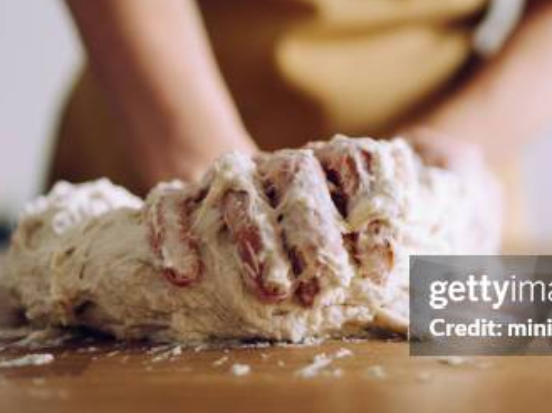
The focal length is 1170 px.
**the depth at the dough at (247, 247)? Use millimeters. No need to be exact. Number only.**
384

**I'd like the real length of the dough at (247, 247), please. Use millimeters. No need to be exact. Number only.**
170

